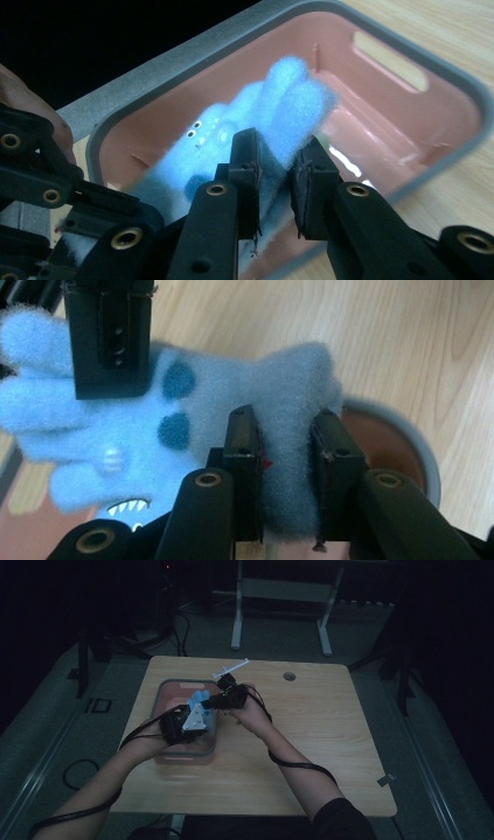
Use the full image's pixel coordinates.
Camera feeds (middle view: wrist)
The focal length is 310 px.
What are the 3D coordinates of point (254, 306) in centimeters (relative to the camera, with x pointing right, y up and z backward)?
(0.7, 10.7, -29.3)

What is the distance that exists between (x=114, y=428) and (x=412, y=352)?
20.6cm

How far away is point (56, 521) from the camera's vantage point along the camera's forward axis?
0.26 m

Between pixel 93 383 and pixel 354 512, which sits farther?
pixel 93 383

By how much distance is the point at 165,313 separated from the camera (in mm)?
340

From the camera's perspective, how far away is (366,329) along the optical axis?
242mm

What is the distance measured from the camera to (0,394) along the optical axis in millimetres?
112

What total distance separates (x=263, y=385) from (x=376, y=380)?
6.17 inches

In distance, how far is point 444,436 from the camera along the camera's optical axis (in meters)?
0.20

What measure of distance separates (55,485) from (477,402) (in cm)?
24.3

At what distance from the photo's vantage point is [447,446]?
197 mm

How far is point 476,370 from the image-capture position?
0.20 metres

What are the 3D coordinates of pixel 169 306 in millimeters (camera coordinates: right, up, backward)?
(-85, 124, -341)

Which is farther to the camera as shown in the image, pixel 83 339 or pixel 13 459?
pixel 13 459

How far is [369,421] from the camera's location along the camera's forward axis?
141mm

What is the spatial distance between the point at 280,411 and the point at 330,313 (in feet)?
0.65

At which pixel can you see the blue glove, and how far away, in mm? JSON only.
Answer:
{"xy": [163, 414], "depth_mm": 124}

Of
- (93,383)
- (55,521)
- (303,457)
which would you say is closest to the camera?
(303,457)
